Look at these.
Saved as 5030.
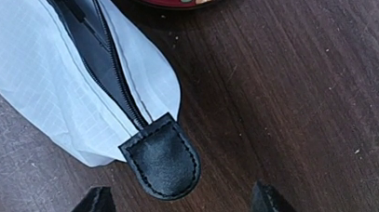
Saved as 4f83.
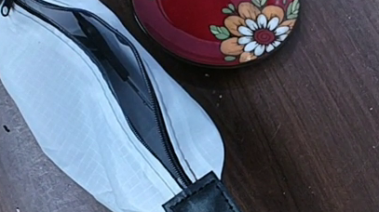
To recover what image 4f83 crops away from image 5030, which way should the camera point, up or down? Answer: down
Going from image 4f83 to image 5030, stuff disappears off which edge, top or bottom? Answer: top
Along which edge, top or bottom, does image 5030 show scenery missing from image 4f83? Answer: bottom
